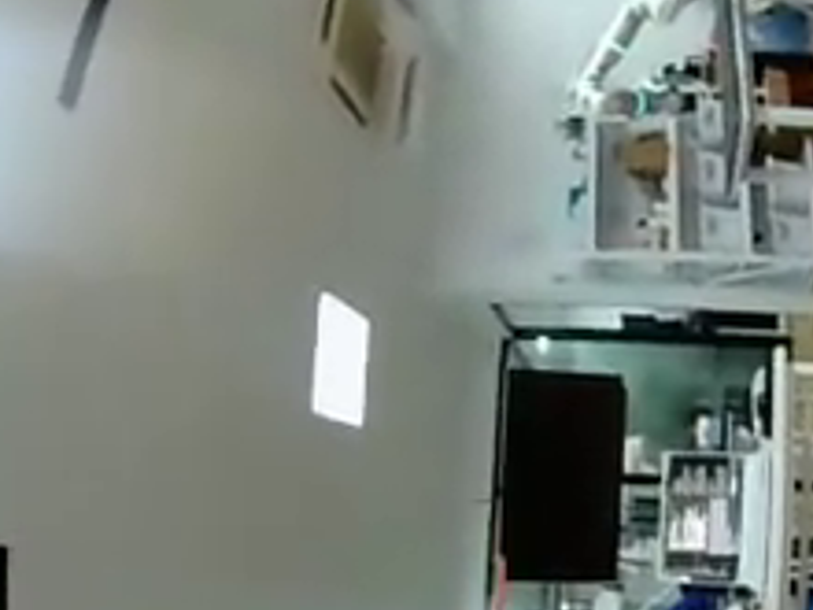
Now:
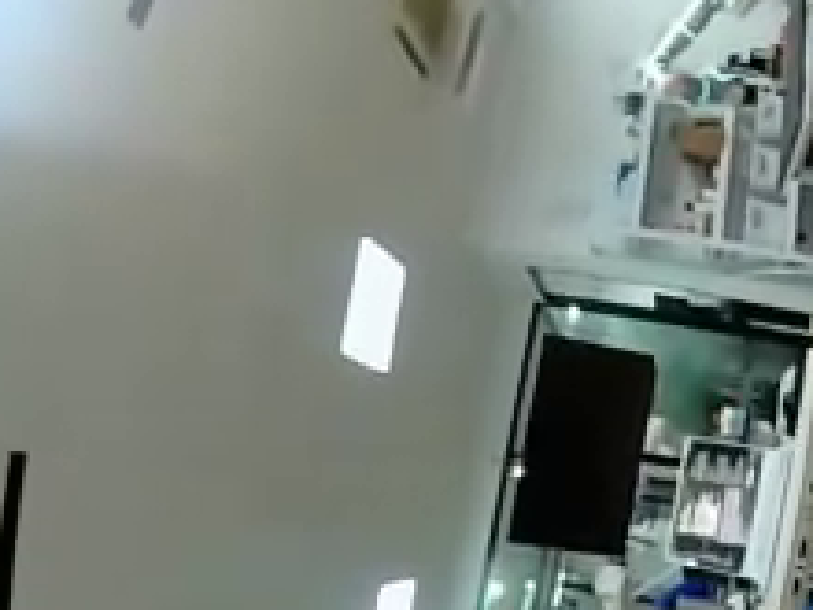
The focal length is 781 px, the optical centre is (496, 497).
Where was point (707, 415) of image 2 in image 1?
[685, 429]
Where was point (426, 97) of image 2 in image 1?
[369, 147]
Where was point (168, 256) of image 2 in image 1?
[126, 335]
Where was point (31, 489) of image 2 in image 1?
[15, 581]
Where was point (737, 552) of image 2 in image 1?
[730, 562]
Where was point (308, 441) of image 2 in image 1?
[290, 504]
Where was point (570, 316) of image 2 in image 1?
[540, 347]
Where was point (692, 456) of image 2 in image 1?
[674, 471]
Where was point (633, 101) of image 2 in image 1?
[575, 124]
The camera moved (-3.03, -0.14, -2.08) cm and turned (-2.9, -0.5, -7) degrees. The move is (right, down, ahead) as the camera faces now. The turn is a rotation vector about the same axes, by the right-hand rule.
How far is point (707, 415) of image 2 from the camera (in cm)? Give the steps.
In image 1: (685, 429)
Lens distortion: small
Without the rotation = (685, 429) rotated by (2.9, 0.5, 7) degrees = (703, 413)
Disparity in x = 703 - 707 = -4 px, too small to triangulate
Estimated depth ~ 573.8 cm
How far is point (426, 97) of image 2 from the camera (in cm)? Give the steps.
In image 1: (369, 147)
Lens distortion: too large to triangulate
Estimated depth ~ 376.9 cm
